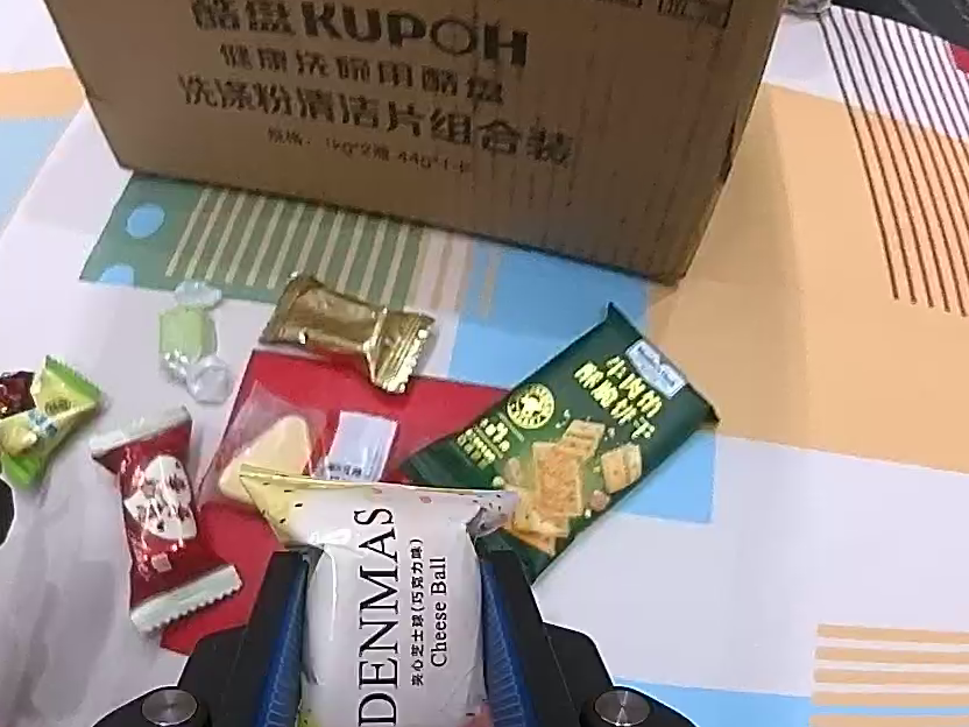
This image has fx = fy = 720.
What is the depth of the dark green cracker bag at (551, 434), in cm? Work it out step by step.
Actual size ≈ 4.7 cm
Opposite edges: (512, 388), (613, 506)
Apparent size = √((613 - 512)² + (506 - 388)²) = 155 px
Distance = focal length × actual size / apparent size = 720 × 4.7 / 155 = 21.8 cm
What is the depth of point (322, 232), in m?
0.27
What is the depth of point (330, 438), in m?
0.22
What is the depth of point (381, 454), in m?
0.21
